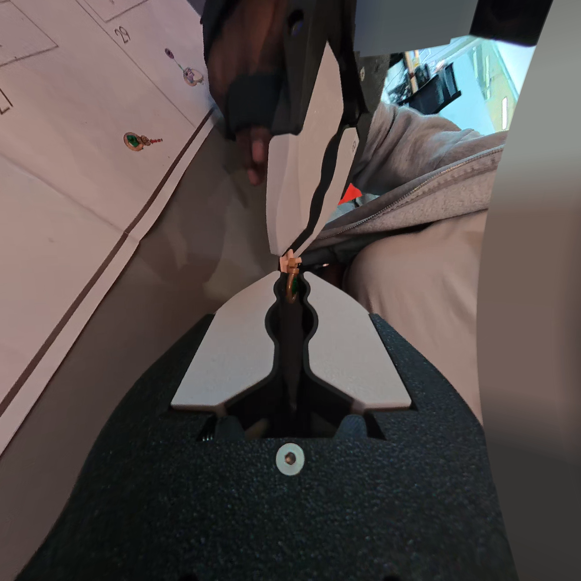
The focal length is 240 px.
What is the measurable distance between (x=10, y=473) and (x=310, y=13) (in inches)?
7.50

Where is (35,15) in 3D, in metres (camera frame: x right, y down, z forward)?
(-0.114, -0.122, 0.108)

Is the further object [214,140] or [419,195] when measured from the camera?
[419,195]

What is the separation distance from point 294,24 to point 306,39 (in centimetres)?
1.3

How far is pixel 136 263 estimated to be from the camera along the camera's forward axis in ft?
0.402

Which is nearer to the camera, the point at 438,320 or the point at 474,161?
the point at 438,320

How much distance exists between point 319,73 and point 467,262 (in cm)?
22.7

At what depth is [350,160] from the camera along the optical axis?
6.11 inches

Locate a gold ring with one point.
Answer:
(291, 288)

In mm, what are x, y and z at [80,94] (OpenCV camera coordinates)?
(-100, -94, 117)

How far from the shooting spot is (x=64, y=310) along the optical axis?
0.097 m

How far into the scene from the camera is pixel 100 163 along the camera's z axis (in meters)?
0.117

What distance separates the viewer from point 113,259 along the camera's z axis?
11.4 centimetres

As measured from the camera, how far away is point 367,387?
2.67 inches

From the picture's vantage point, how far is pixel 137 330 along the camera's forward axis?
0.117 m

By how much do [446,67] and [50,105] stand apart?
2955mm

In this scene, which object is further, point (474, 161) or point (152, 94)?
point (474, 161)

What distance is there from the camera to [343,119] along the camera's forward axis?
147 millimetres
